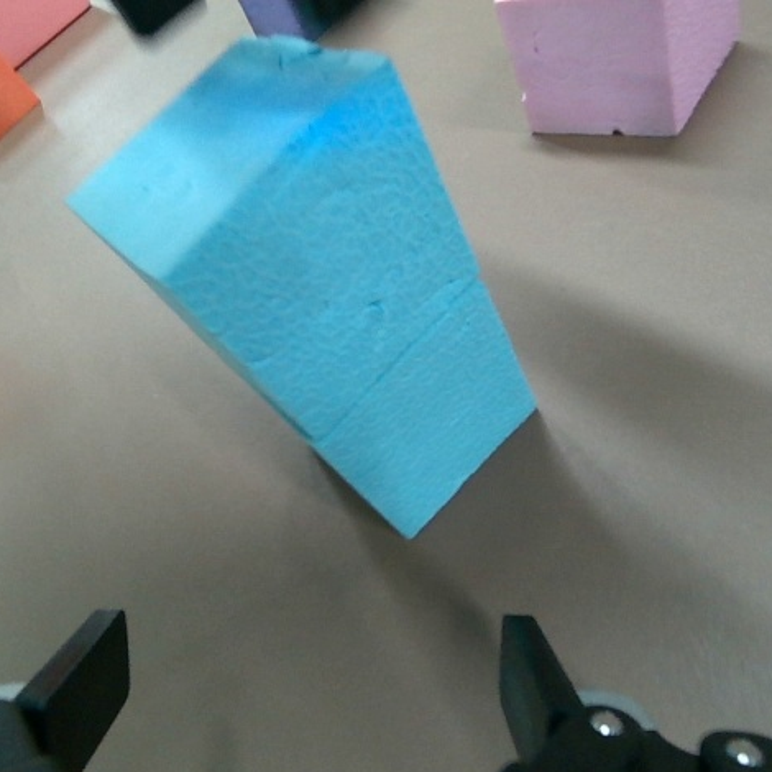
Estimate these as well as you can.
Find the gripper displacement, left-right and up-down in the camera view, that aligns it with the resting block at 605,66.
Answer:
0.105 metres right, 0.176 metres up
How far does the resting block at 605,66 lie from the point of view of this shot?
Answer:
around 0.242 metres
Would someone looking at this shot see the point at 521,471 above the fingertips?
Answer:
yes
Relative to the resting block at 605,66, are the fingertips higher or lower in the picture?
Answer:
lower
